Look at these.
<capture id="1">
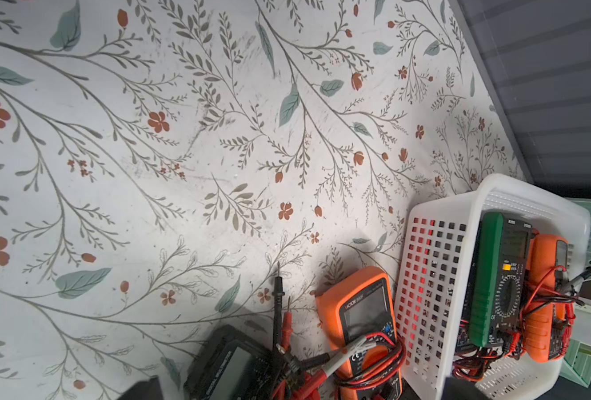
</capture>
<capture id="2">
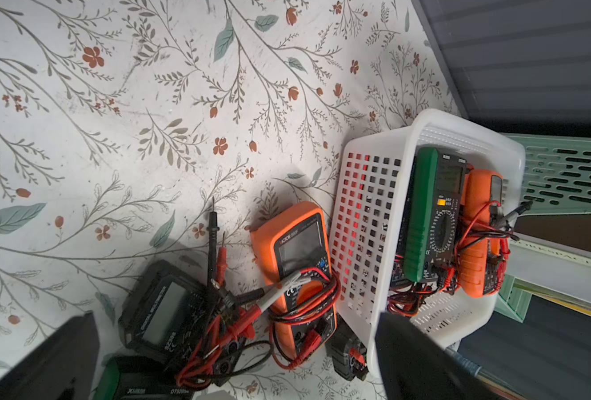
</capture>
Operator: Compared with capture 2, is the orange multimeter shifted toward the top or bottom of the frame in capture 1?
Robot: bottom
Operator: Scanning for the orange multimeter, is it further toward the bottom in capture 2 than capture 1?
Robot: no
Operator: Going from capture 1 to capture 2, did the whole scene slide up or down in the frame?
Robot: up
